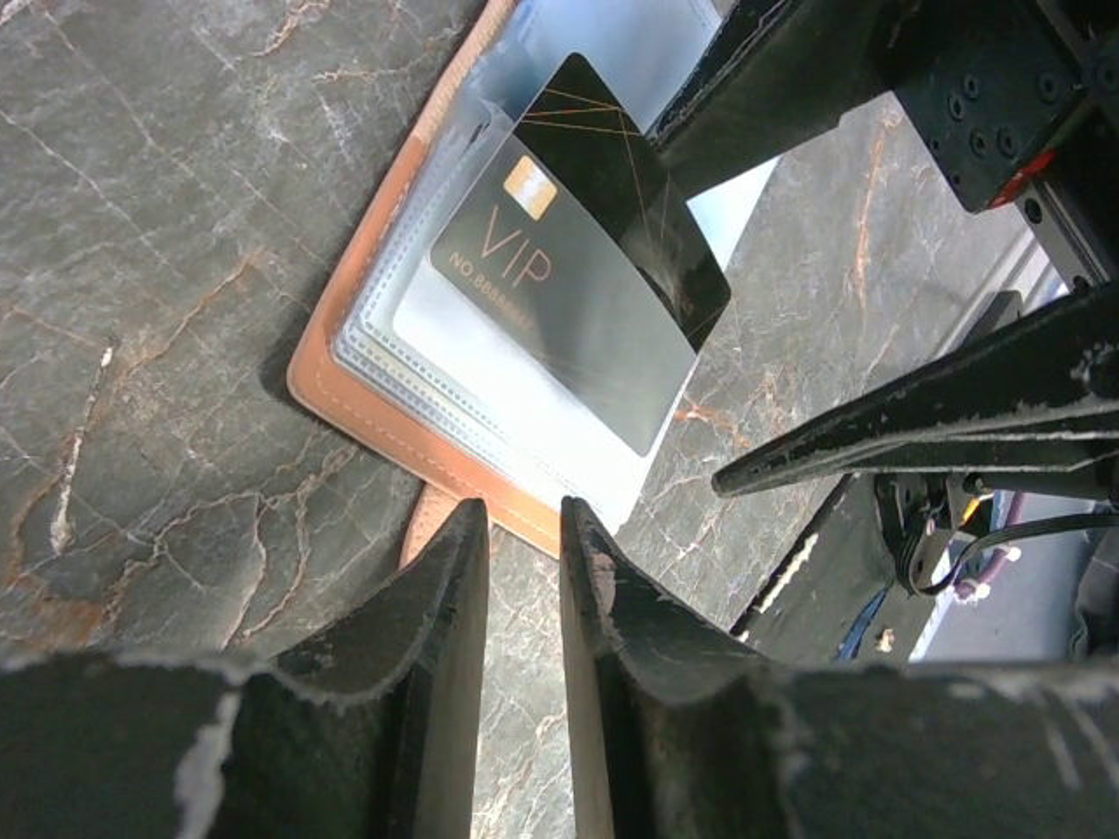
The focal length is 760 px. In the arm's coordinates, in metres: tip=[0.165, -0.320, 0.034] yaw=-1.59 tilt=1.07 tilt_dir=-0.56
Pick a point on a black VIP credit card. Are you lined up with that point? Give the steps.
Black VIP credit card: at (567, 245)
Where the gripper would land if lowered vertically: (441, 503)
Error right in the image ≈ 0.016 m
Error up in the image ≈ 0.055 m
Image right, in the arm's axes = (cos(yaw), sin(yaw)) = (cos(-1.59), sin(-1.59)) = (-0.019, -1.000)
Image up, in the arm's axes = (-sin(yaw), cos(yaw)) = (1.000, -0.019)
Move = error right · image right + error up · image up = 0.016 · (-0.019, -1.000) + 0.055 · (1.000, -0.019) = (0.055, -0.017) m
Target = tip + move = (0.165, -0.320) + (0.055, -0.017) = (0.220, -0.337) m
Length of the move = √(0.055² + (-0.017)²) = 0.058 m
Lined up (within 0.02 m)? 0.058 ≥ 0.02, so no
